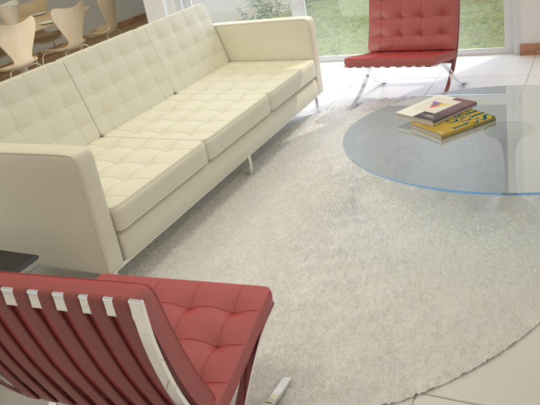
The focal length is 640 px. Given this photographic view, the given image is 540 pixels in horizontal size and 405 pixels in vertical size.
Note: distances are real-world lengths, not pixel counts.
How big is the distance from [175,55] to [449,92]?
193 cm

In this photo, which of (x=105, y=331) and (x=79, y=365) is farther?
(x=79, y=365)

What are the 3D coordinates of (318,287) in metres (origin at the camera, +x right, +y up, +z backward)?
(0.21, -0.36, -2.76)

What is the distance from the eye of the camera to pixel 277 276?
9.52ft

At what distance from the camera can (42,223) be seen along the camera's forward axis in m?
2.89

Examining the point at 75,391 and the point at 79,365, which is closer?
the point at 79,365

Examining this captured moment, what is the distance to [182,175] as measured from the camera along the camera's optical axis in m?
3.23

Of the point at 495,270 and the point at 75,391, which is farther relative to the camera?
the point at 495,270

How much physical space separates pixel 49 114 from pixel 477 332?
2.45 meters

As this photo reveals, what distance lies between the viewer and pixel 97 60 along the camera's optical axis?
3.82 meters

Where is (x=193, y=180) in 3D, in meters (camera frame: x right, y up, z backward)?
(-0.41, 0.11, -3.35)

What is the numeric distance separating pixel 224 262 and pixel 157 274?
1.07 ft

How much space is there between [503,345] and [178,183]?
170 centimetres

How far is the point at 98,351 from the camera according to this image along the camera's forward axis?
160cm

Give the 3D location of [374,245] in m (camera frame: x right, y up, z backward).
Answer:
(0.49, -0.20, -3.00)

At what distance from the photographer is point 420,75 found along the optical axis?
5.31 m

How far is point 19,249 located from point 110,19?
4955 mm

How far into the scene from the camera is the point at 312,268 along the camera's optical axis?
2910mm

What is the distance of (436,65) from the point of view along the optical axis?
14.1 feet

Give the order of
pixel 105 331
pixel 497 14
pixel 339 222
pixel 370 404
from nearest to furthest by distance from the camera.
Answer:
1. pixel 105 331
2. pixel 370 404
3. pixel 339 222
4. pixel 497 14

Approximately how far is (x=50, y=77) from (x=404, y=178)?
2.06m

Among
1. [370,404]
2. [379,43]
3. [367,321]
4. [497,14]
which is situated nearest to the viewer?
[370,404]

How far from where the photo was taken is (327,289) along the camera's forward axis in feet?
9.00
